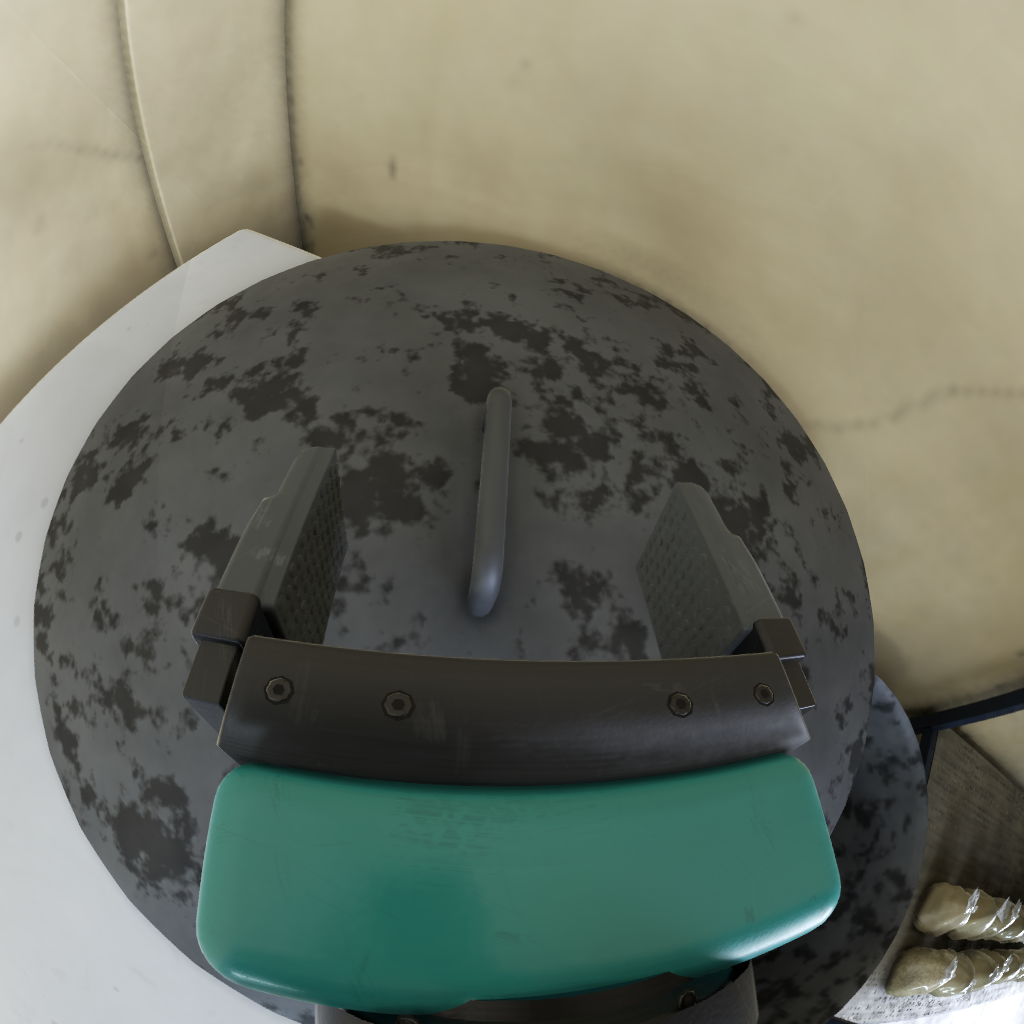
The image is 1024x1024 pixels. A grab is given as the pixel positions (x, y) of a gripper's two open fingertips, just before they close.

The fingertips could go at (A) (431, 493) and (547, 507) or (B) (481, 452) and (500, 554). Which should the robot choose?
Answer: A

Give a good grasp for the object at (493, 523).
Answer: [[455, 503], [523, 509]]

